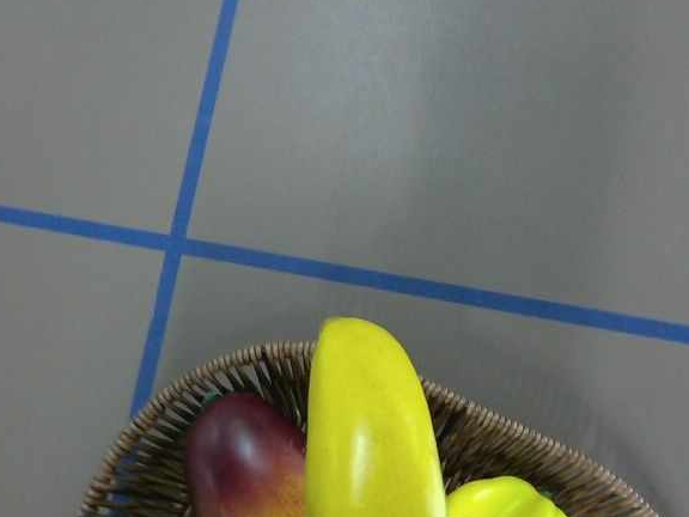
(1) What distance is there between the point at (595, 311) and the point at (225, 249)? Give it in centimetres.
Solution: Approximately 22.9 centimetres.
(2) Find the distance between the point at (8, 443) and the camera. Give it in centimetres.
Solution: Approximately 33.7 centimetres.
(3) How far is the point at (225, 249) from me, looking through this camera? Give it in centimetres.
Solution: Approximately 34.9 centimetres.
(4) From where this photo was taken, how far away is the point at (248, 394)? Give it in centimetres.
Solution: Approximately 29.7 centimetres.
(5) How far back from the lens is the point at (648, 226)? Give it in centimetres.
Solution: Approximately 34.0 centimetres.
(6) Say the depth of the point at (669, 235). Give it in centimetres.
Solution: Approximately 33.9 centimetres.
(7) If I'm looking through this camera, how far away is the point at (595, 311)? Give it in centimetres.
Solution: Approximately 33.4 centimetres.
